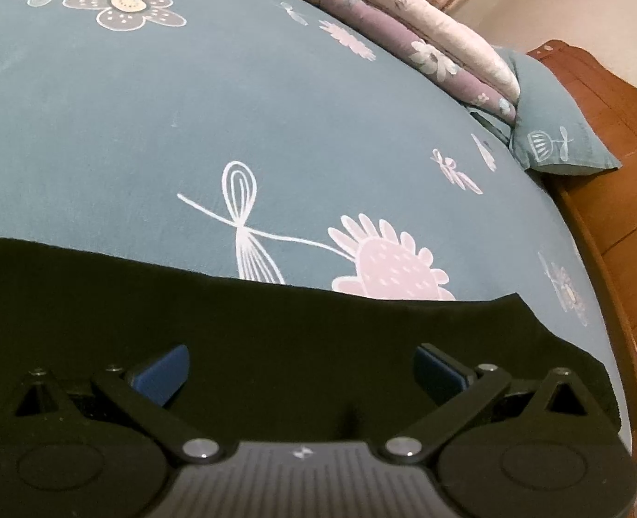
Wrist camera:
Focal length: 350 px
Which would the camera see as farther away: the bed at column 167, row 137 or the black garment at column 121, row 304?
The bed
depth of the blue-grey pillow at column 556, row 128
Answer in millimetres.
871 millimetres
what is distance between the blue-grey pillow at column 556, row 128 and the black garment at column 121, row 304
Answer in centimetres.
122.4 centimetres
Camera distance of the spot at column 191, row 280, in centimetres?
16.8 centimetres
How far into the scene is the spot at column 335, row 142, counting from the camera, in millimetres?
358 millimetres
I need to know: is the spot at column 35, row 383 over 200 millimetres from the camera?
No
